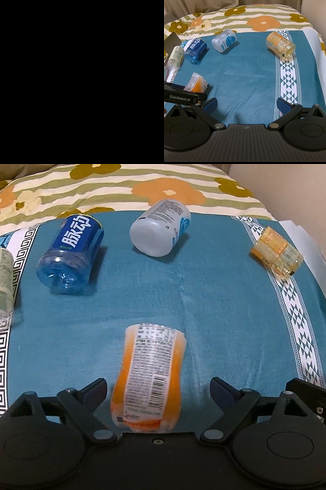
From where the camera stands, is the blue bottle @ x=70, y=254 or the smooth white cup @ x=159, y=228 closer? Answer: the blue bottle
Can you tell how far the surface at x=182, y=328 is from the camera? (Unit: metres) Answer: around 0.215 metres
Camera-wise, the surface at x=158, y=290 or the surface at x=74, y=264, which is closer? Answer: the surface at x=74, y=264
How much distance separates the camera from the surface at x=256, y=405? (Unit: metres) Answer: around 0.082 metres
How far off is the surface at x=12, y=279 from whoever took this picture? (Unit: metres) Answer: around 0.209 metres
Which of the surface at x=182, y=378 and the surface at x=169, y=301 is the camera farther from? Answer: the surface at x=169, y=301
